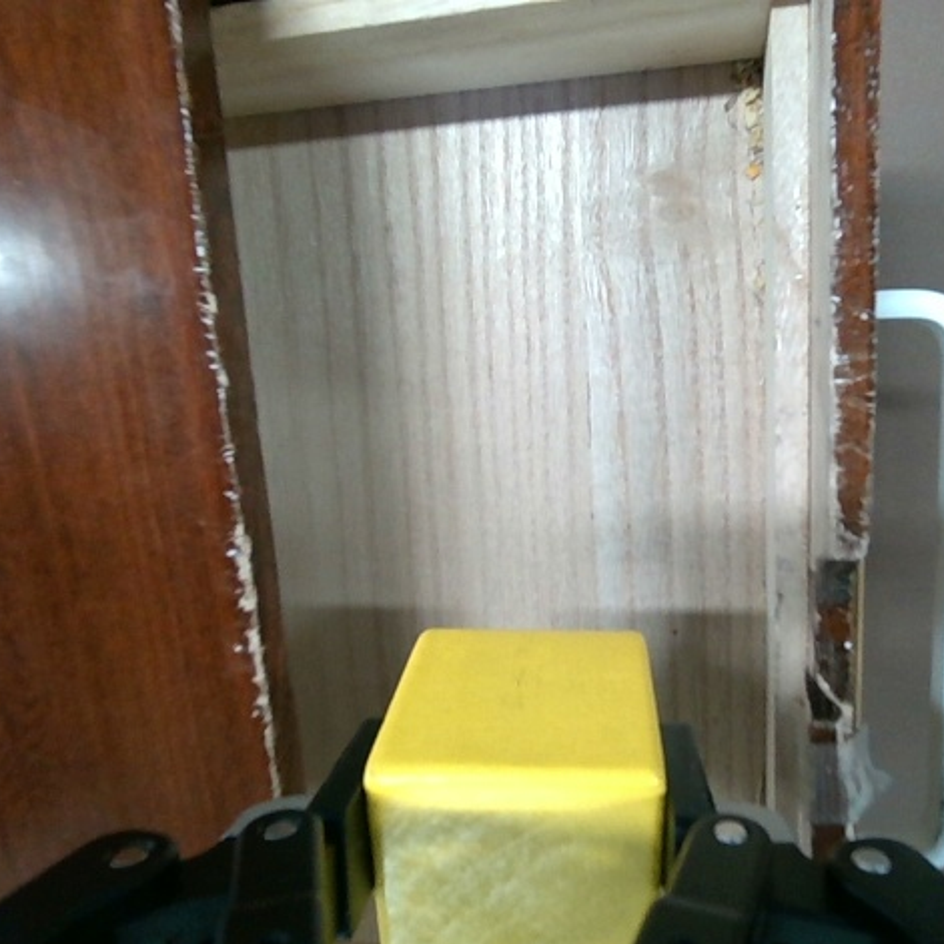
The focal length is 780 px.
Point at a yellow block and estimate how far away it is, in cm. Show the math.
Position in the image: (518, 770)
Opposite edges: (367, 795), (664, 795)
Apparent size = 664 - 367 = 297 px
Actual size: about 4.9 cm
Depth = focal length * actual size / apparent size = 780 * 4.9 / 297 = 12.9 cm
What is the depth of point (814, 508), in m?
0.185
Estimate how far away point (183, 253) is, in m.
0.172
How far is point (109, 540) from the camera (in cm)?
18.9
